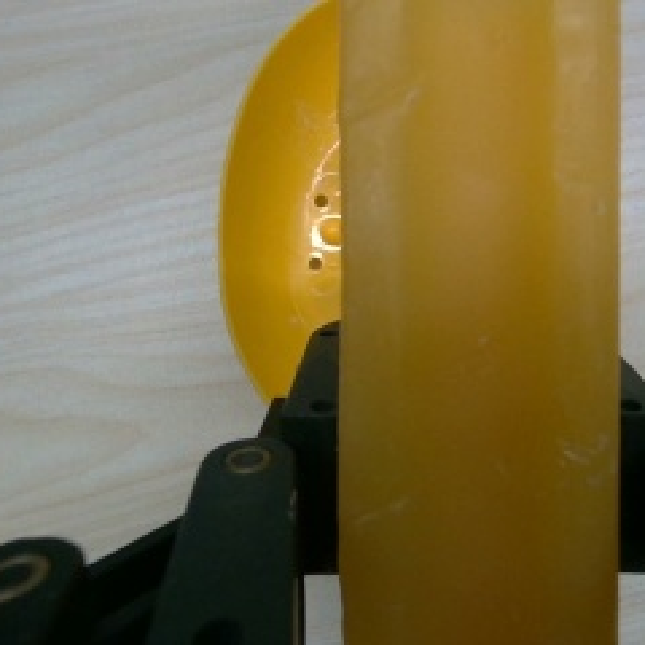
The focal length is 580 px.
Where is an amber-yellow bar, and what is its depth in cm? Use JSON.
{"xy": [479, 79], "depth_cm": 6.3}
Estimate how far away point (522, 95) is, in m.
0.064
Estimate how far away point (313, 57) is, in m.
0.168
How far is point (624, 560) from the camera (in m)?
0.082
